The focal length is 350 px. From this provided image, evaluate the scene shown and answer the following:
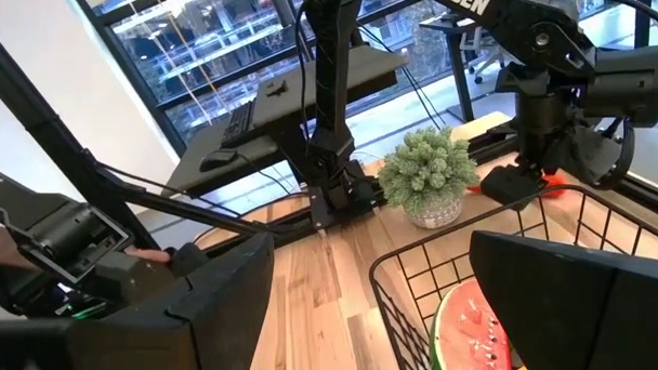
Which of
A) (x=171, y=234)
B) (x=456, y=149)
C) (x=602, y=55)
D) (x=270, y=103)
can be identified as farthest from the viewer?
(x=171, y=234)

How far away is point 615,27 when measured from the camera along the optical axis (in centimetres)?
315.2

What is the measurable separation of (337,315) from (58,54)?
3.48 metres

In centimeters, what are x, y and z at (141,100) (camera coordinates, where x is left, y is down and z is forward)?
(179.3, -81.2, 337.9)

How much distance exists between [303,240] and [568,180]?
441 mm

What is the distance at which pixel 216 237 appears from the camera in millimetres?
763

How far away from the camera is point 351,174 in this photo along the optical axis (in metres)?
0.65

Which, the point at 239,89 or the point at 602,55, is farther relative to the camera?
the point at 239,89

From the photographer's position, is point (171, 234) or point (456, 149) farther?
point (171, 234)

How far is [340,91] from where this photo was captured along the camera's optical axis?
1.760 ft

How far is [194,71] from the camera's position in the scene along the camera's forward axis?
3376 mm

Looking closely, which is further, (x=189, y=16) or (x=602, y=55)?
(x=189, y=16)

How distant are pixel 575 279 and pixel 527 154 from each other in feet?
1.50

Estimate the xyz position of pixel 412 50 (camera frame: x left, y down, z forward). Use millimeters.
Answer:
(-838, -1344, 3450)

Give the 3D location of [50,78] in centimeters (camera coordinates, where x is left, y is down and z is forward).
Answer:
(223.1, -85.4, 284.3)

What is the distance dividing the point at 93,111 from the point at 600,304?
3695 millimetres

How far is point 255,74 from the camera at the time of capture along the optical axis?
3412mm

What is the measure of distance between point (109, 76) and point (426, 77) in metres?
2.98

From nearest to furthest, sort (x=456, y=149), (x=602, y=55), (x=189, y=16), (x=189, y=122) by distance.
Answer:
1. (x=602, y=55)
2. (x=456, y=149)
3. (x=189, y=16)
4. (x=189, y=122)

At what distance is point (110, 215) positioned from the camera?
586mm

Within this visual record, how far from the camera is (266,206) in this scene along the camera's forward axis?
2.656ft

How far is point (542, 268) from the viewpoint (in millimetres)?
72

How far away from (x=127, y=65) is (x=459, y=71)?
2930 millimetres
